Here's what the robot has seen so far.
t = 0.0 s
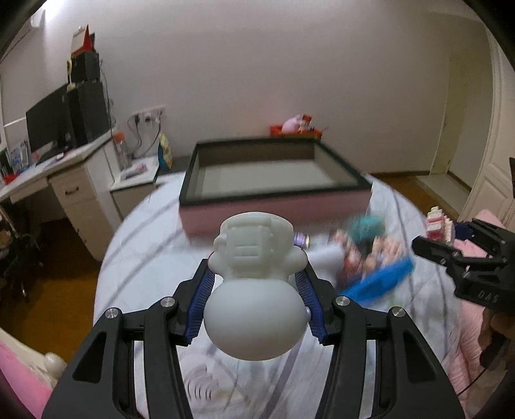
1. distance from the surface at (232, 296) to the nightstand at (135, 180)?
Around 1169 mm.
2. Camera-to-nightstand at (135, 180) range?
Around 1004 mm.
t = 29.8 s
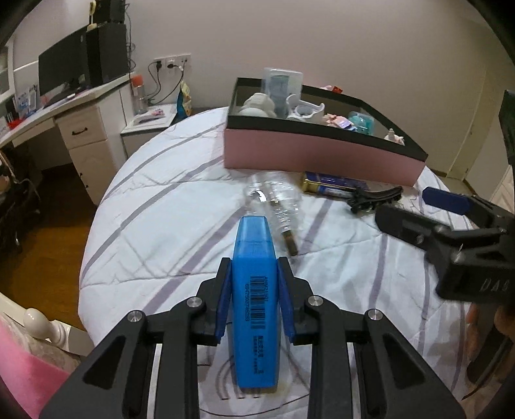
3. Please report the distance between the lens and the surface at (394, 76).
Around 1116 mm.
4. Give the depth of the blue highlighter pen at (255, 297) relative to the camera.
Around 98 mm.
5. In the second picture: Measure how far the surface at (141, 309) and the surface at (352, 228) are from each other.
Around 178 mm.
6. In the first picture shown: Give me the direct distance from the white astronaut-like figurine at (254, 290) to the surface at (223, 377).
Around 119 mm.
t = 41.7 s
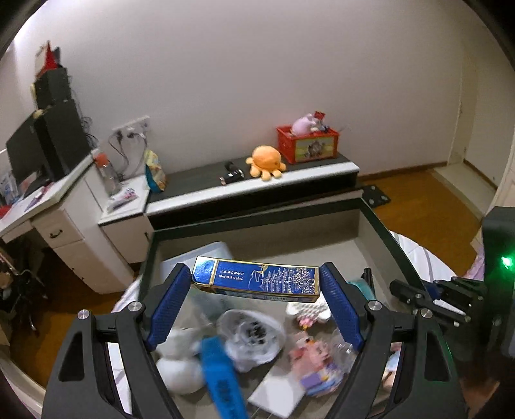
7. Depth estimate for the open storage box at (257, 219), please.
Around 239 mm.
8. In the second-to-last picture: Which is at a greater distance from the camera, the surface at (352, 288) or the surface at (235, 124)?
The surface at (235, 124).
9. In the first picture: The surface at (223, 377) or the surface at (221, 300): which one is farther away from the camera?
The surface at (223, 377).
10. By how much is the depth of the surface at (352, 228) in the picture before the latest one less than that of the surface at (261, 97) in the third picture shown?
849 mm.
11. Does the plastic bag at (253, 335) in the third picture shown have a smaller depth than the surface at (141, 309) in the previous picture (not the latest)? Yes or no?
No.
